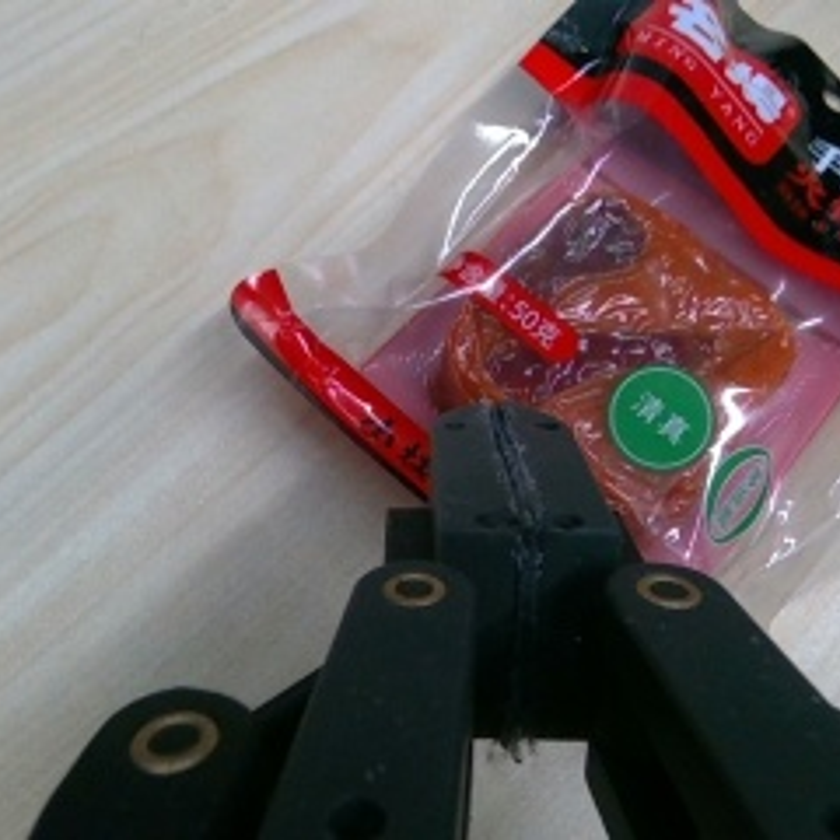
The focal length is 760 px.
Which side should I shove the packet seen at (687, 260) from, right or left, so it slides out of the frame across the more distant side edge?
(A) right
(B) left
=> (A) right
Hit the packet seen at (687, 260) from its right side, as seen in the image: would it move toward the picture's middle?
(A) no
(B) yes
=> (B) yes
